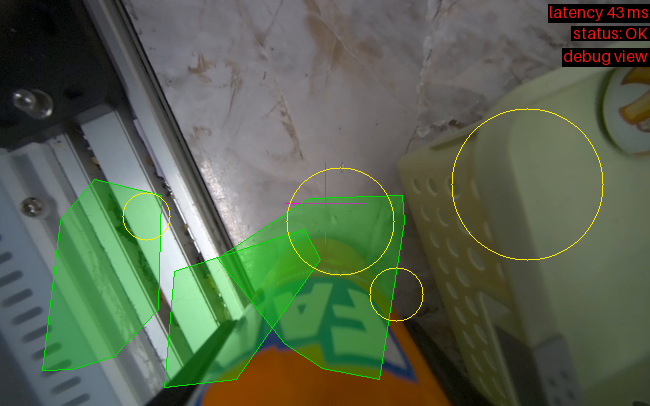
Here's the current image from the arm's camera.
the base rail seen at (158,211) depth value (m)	0.135
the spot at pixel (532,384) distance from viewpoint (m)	0.069
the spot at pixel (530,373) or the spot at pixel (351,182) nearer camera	spot at pixel (530,373)
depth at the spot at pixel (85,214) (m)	0.132
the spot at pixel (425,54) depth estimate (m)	0.142
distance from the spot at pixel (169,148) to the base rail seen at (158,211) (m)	0.036
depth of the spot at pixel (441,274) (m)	0.130
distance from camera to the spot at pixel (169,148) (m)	0.134
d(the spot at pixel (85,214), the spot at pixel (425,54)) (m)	0.222
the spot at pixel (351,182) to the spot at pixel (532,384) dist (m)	0.107
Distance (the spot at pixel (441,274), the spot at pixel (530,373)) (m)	0.063
